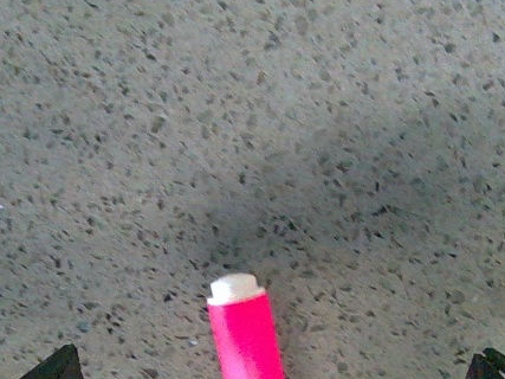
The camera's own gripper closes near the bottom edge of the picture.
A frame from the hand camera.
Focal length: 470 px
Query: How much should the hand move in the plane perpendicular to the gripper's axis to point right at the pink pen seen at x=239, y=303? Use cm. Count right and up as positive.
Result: [-0.5, 0.2]
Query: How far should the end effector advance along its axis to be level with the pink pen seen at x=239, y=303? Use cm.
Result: 1.8
